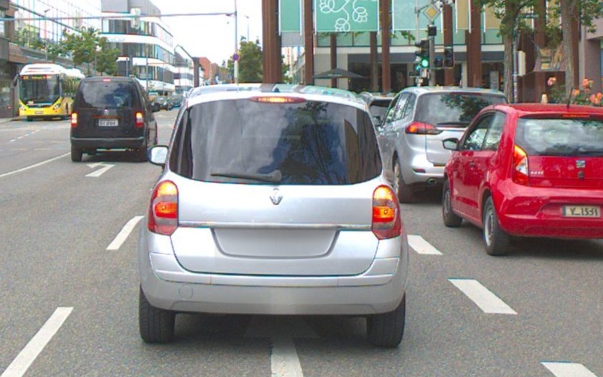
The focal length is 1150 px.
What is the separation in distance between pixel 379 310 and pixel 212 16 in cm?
5890

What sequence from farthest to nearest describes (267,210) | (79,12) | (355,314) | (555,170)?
(79,12) → (555,170) → (355,314) → (267,210)

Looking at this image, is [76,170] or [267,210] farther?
[76,170]

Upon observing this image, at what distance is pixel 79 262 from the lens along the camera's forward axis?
1041cm

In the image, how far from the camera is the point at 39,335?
725 cm

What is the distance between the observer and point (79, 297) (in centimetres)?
858

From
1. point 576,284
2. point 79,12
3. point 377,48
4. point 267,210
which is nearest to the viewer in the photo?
point 267,210

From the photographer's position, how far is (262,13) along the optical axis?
77.9 meters

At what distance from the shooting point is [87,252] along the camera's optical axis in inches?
433

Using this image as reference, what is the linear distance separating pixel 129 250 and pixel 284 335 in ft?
14.1

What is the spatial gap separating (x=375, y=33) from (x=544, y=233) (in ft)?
198

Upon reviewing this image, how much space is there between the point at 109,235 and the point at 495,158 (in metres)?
4.17

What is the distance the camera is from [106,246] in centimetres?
1147

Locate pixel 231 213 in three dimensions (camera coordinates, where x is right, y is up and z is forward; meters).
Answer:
(-0.41, -0.13, 6.70)

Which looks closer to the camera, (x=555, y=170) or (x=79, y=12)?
(x=555, y=170)

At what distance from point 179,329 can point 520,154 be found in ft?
17.2

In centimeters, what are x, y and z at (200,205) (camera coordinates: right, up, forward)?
(-59, -10, 674)

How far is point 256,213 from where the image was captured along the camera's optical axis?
6691 mm

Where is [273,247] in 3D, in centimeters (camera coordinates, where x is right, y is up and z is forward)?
(-16, -32, 665)

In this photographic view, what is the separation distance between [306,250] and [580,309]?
289cm

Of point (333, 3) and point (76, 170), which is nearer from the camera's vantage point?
point (76, 170)

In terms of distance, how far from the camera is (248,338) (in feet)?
21.8

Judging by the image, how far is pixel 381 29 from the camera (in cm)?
7398
